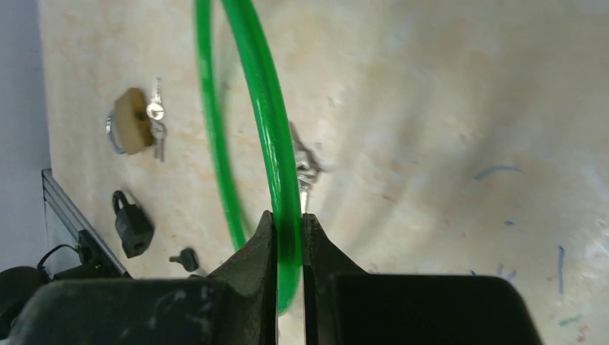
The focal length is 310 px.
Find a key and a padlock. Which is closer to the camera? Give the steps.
Key: at (157, 129), depth ≈ 34.0 cm
Padlock: at (133, 226), depth ≈ 38.0 cm
Compare the depths: 34.0 < 38.0
Answer: key
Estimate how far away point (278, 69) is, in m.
0.228
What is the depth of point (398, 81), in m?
0.177
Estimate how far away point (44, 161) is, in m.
0.645
